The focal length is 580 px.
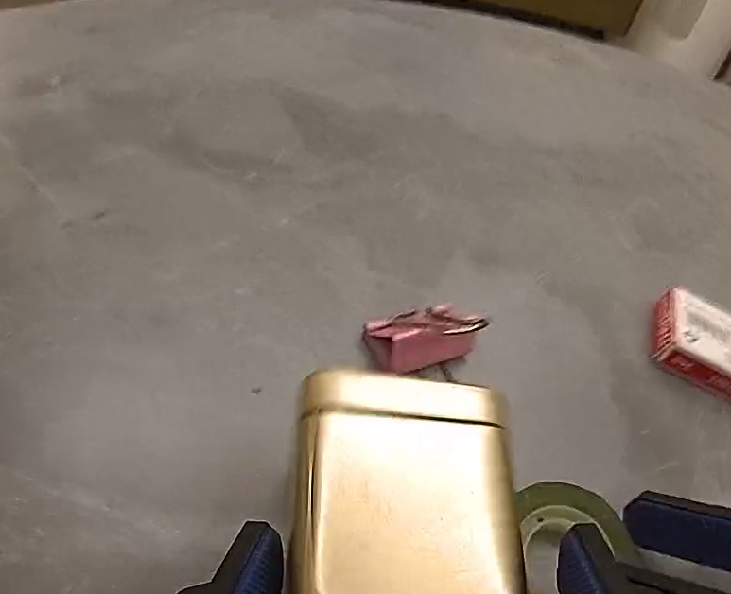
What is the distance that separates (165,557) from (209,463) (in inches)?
1.07

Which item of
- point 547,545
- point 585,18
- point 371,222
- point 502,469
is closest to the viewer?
point 502,469

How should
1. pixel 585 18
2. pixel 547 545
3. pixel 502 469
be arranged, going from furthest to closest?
pixel 585 18 > pixel 547 545 > pixel 502 469

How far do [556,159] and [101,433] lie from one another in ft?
0.810

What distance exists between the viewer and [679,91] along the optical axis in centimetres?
43.6

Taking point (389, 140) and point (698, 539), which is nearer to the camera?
point (698, 539)

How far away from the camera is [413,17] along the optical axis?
15.47 inches

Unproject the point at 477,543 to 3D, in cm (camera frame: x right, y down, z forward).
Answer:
(2.1, 4.6, 10.2)

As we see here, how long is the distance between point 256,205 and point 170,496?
114 mm

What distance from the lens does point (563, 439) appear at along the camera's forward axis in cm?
16.7

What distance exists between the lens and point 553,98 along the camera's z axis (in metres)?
0.342

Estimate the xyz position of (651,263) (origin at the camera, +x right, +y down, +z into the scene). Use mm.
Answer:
(128, -18, 244)

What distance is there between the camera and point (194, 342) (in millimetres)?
166

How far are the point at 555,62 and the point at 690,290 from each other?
0.229 meters

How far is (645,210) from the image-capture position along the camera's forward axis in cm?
27.5

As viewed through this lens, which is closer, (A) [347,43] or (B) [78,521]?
(B) [78,521]

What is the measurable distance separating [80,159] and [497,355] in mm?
179

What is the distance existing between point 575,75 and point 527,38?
0.059 meters

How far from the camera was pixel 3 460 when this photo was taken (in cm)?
12.8

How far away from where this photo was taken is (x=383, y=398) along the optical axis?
0.118m

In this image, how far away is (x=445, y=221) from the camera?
229mm

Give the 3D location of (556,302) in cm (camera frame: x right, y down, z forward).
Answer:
(7.1, 0.1, 21.0)

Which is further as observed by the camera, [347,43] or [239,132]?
[347,43]
